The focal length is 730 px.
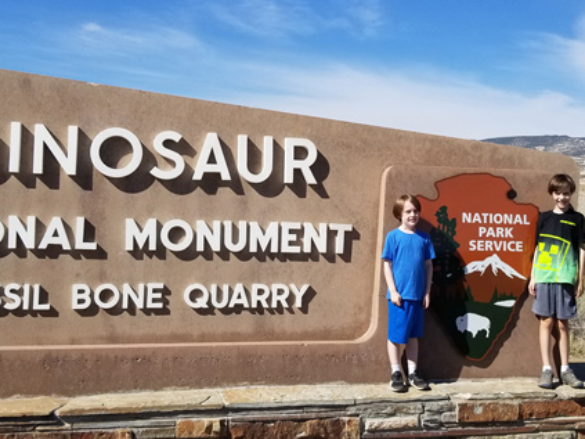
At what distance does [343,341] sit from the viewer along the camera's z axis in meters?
5.48

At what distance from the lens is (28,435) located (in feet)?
15.1

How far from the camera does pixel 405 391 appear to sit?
5.22 meters

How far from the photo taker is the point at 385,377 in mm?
5439

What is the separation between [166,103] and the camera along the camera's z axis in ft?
17.3

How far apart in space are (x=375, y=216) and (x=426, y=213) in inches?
15.7

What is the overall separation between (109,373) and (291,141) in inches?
81.8

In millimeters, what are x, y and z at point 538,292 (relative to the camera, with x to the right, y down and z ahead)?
(1923, 573, 5563)

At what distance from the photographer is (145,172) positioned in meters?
5.27

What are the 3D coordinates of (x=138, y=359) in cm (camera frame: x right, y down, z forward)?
(-105, 96, 509)

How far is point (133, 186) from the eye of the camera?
5.26 metres

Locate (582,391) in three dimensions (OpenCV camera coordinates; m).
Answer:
(2.19, 1.30, 5.36)

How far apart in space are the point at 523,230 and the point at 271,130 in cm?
217

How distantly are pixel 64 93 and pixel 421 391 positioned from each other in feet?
10.8

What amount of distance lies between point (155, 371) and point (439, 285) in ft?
7.16

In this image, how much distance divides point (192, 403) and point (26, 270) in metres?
1.47

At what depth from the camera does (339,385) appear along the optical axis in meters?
5.33

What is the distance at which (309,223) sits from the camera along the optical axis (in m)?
5.55
